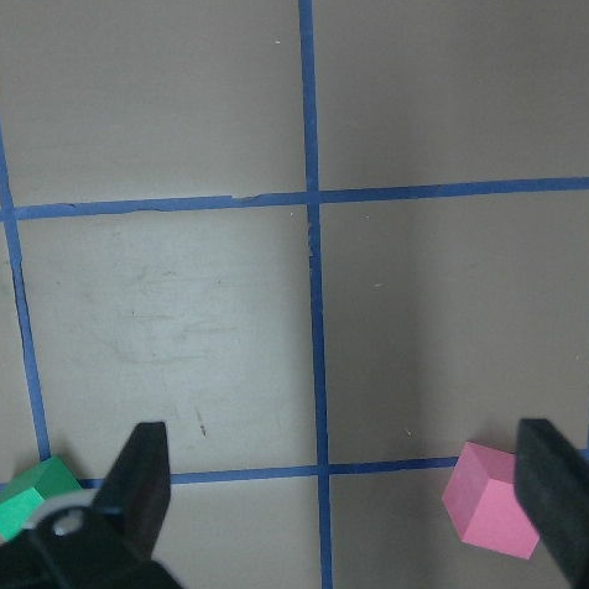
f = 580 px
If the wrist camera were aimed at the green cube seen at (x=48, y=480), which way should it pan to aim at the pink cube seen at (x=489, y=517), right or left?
Right
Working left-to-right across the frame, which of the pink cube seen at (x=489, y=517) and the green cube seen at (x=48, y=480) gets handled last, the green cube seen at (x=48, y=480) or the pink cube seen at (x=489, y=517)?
The pink cube
